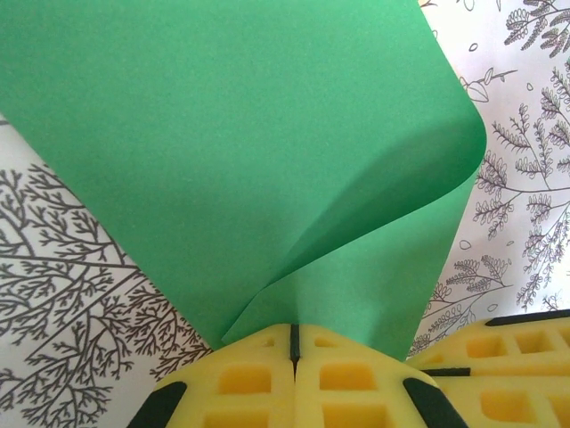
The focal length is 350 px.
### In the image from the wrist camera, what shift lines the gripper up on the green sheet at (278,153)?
Left: 0.4 cm and up: 4.8 cm.

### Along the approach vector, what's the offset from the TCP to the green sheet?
1.2 cm.

